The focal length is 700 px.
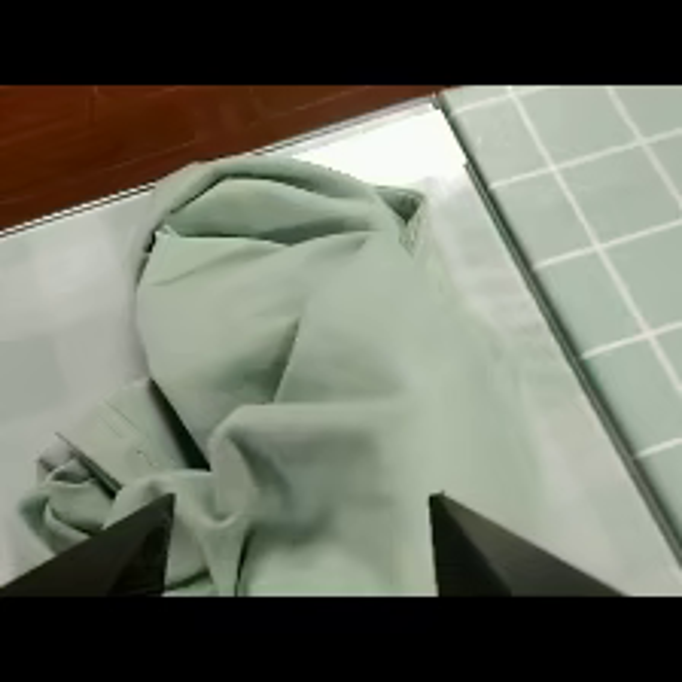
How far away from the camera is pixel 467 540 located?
6.49 inches

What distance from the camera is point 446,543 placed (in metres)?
0.18

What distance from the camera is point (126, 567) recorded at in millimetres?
153

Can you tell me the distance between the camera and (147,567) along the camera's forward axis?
16.9 cm
